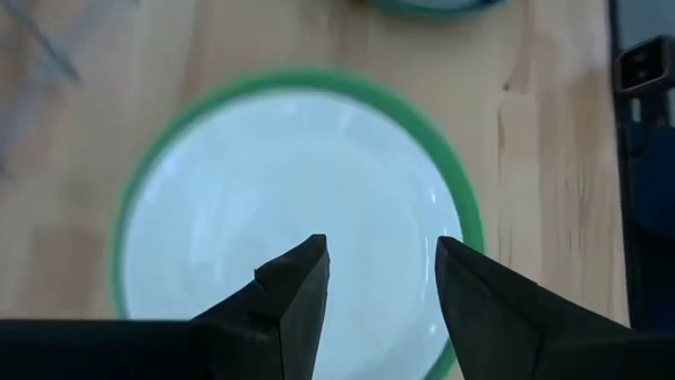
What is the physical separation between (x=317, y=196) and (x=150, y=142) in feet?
0.414

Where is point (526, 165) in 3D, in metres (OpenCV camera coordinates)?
(0.176, -0.023, 0.340)

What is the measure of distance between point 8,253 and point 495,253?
35.7cm

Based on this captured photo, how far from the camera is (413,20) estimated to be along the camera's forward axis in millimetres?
334

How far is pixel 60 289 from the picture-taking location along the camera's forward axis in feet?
0.767

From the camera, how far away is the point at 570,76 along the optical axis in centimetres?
37.1

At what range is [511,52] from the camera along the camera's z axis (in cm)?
35.7

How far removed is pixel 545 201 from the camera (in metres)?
0.340

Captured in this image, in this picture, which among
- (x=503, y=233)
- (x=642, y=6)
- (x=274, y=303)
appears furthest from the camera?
(x=642, y=6)

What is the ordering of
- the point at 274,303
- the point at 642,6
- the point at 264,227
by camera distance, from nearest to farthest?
the point at 274,303 → the point at 264,227 → the point at 642,6

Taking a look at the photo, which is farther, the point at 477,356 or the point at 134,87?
the point at 134,87

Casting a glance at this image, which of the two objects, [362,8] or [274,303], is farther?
[362,8]

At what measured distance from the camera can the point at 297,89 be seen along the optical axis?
25.4 centimetres

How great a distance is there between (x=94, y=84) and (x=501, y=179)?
1.100ft

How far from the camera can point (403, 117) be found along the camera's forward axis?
0.276 m

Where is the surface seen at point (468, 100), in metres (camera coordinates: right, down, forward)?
(0.120, -0.082, 0.335)

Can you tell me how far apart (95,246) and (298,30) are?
222 mm

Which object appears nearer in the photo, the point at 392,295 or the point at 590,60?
the point at 392,295

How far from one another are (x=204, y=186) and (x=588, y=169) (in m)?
0.355

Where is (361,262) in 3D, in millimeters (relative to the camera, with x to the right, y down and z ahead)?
(18, 53, 269)

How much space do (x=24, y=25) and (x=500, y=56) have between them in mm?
388

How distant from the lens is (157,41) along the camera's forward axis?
275 mm

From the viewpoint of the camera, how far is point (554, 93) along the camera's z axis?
0.363 meters
